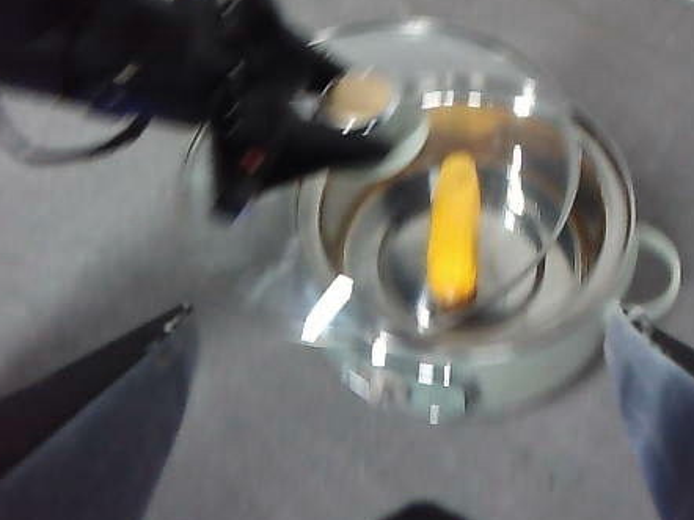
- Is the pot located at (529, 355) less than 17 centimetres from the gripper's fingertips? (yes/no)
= no
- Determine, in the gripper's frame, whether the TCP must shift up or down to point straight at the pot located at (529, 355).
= down
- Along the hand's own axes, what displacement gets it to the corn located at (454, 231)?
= right by 3.0 centimetres / down by 15.1 centimetres / forward by 37.8 centimetres
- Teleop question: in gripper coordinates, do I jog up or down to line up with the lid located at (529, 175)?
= down
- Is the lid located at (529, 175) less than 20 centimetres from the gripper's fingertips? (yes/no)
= no
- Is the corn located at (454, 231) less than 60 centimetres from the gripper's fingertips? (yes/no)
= yes
